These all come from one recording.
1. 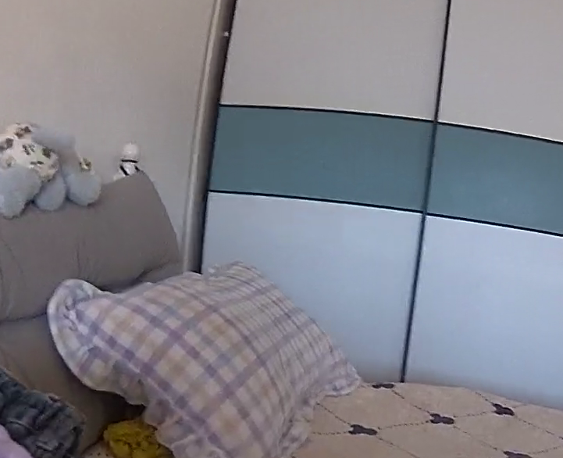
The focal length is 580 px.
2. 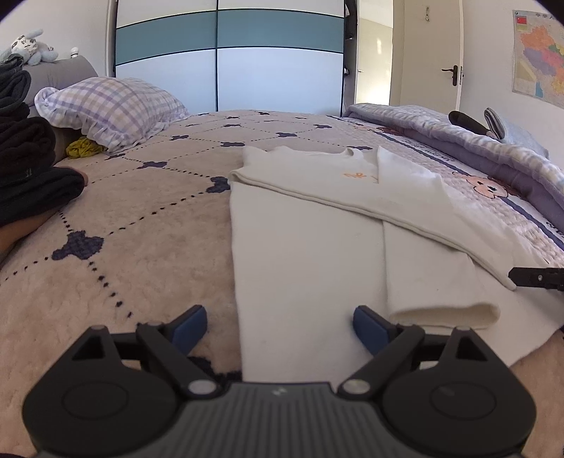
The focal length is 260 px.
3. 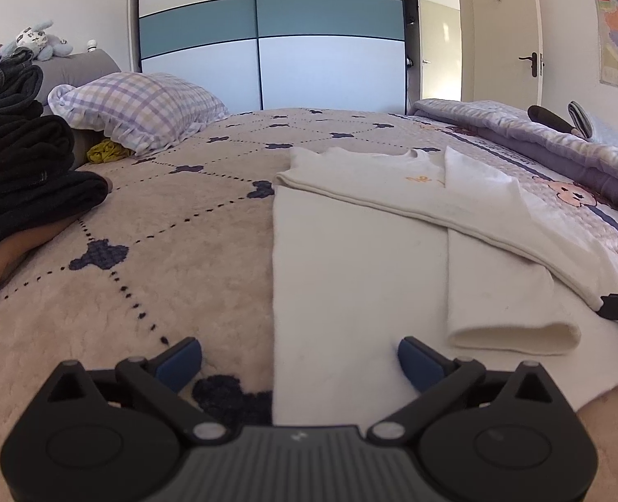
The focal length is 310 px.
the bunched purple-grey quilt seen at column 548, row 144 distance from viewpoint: 503 millimeters.
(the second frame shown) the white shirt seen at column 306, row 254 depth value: 199 millimeters.
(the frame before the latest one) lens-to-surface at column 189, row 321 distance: 115 millimeters.
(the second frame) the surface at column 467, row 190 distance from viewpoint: 381 millimeters.
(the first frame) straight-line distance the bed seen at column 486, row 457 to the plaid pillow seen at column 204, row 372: 552 millimeters.
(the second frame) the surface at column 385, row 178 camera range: 374 millimeters.
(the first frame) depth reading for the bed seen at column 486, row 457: 978 millimeters.
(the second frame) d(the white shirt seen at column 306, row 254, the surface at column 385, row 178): 252 millimeters.
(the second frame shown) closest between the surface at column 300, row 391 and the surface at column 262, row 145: The surface at column 300, row 391.
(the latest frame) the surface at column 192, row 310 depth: 171 millimeters.
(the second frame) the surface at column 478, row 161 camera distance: 521 millimeters.
